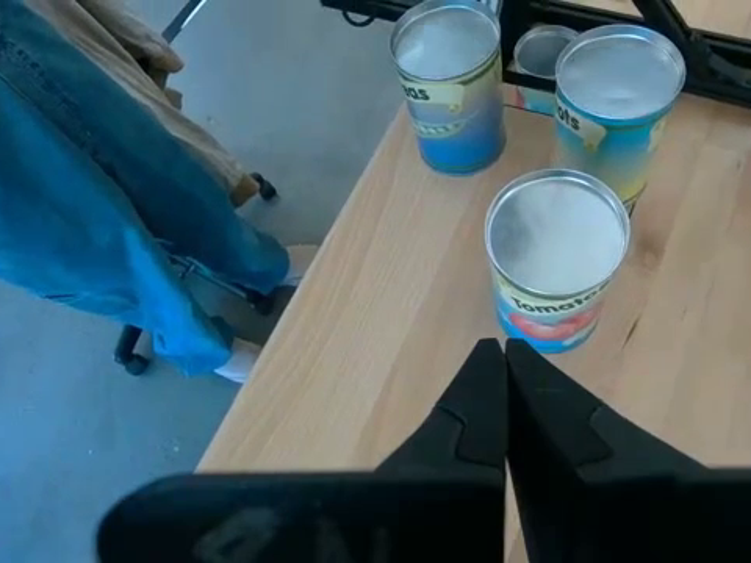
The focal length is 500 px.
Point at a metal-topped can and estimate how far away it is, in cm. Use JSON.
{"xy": [559, 219], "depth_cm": 24.1}
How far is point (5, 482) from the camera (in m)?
1.334
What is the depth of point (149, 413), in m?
1.354
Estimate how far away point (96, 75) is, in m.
0.730
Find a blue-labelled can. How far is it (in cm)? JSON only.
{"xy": [446, 32], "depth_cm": 28.5}
